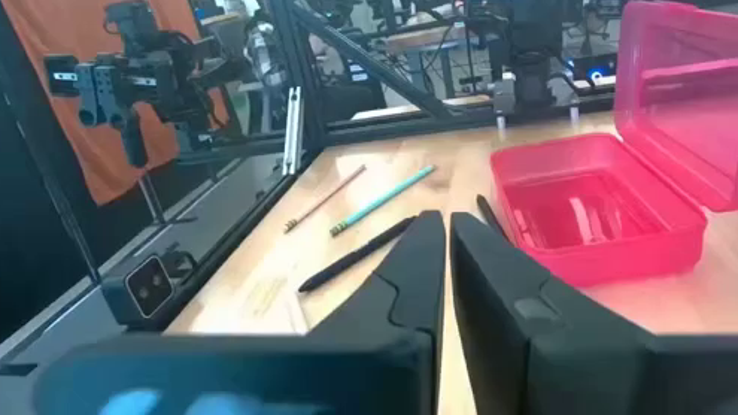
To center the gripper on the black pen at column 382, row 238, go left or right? left
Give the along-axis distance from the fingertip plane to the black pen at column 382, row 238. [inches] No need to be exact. 13 inches
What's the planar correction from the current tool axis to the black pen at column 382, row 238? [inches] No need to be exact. left by 1 inch / down by 7 inches
